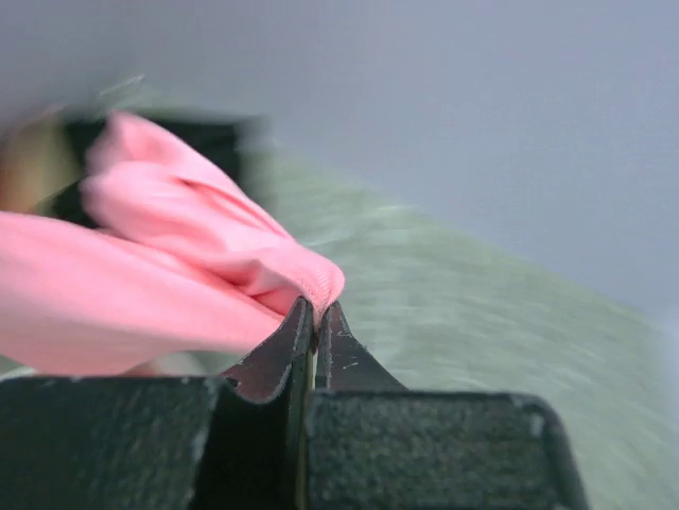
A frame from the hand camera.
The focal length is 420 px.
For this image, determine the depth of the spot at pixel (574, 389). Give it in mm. 726
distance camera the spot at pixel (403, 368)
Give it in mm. 611
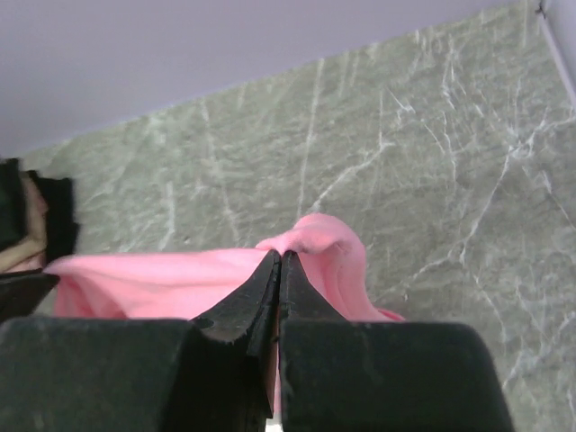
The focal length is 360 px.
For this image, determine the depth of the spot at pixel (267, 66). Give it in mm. 638
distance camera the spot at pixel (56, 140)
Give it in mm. 794
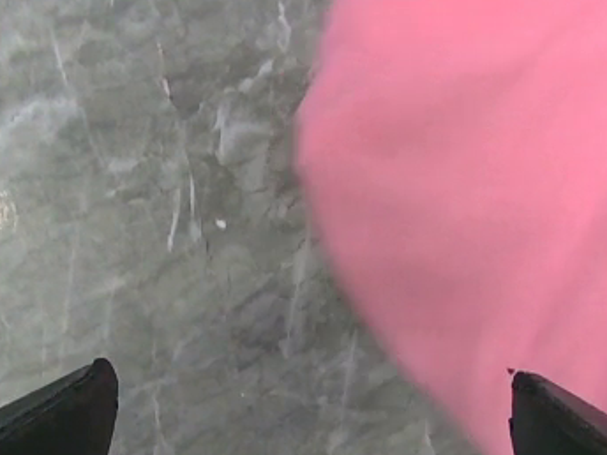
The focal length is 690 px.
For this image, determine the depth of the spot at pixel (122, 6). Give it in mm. 273
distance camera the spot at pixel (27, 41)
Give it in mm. 262
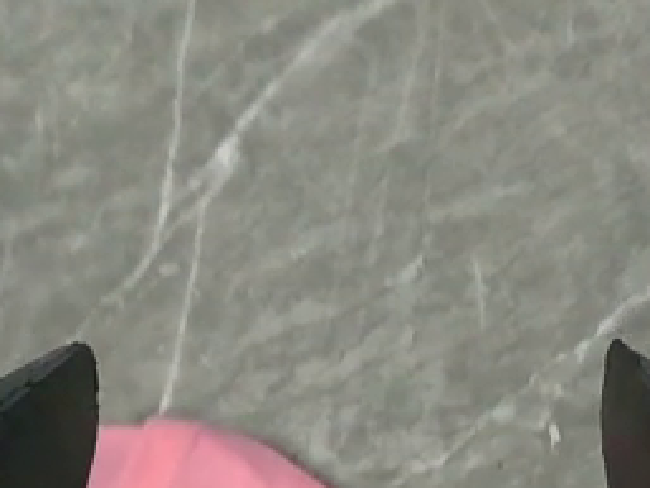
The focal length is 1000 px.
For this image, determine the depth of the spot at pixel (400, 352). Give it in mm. 371
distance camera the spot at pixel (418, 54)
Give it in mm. 418
